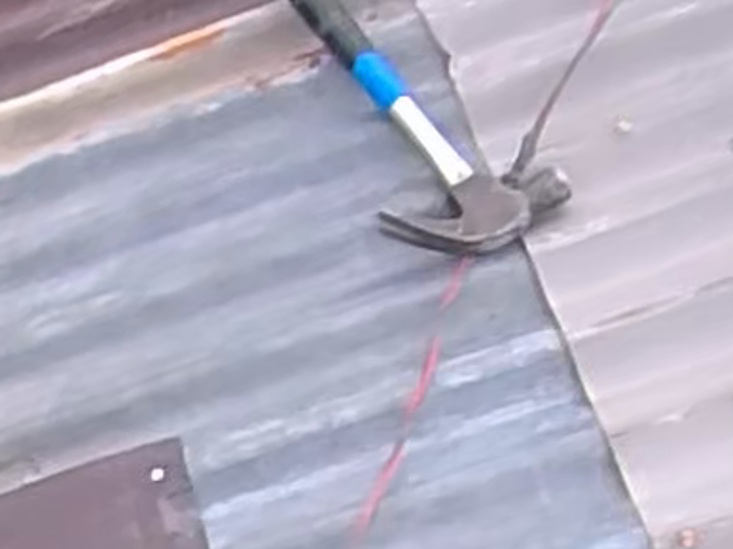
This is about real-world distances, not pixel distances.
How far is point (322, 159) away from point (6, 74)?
0.32m

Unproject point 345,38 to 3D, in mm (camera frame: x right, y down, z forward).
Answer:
(-17, -189, 1101)

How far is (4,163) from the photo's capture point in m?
1.15

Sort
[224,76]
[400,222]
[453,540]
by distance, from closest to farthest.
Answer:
[453,540], [400,222], [224,76]

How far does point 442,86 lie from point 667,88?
17.4 centimetres

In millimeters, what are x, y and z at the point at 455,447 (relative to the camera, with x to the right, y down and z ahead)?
(60, 118, 945)

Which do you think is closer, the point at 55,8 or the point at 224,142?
the point at 224,142

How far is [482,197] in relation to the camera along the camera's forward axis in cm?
101.0

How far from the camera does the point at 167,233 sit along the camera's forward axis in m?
1.09

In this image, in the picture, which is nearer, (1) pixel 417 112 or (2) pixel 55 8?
(1) pixel 417 112

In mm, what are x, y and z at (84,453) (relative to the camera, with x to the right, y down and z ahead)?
(-208, 132, 1008)

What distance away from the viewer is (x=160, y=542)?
94.6 cm

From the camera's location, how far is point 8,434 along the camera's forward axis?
3.363ft

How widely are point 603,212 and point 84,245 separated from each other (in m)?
0.41

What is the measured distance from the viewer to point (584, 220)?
100.1 cm

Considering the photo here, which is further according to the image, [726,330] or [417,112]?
[417,112]

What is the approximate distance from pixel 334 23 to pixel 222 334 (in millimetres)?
268

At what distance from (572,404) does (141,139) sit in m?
0.42

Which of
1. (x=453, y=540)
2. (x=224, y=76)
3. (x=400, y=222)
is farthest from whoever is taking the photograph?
(x=224, y=76)

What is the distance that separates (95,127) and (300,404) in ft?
1.05

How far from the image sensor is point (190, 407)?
3.295 feet

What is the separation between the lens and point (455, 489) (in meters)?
0.93

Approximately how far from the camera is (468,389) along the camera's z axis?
37.98 inches
